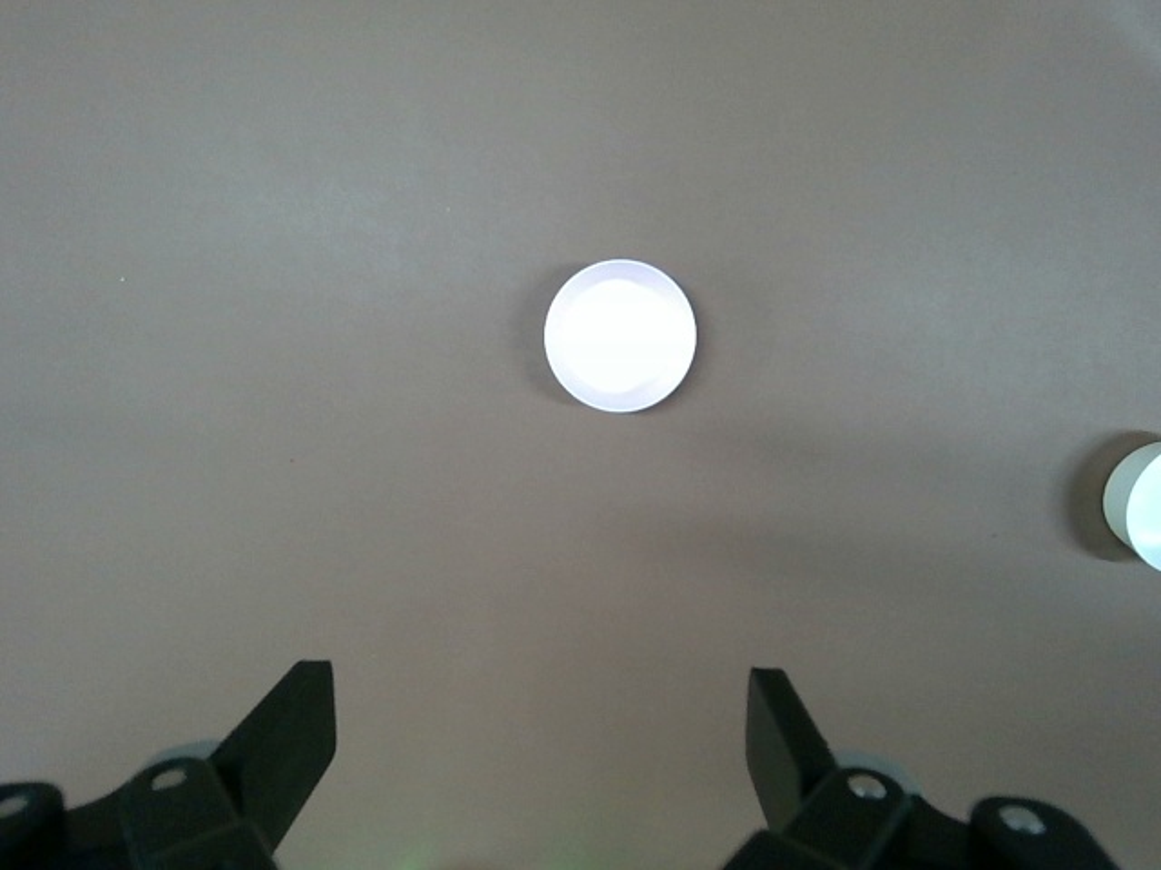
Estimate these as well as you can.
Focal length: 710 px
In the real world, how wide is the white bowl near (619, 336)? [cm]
12.4cm
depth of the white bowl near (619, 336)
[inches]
23.0in
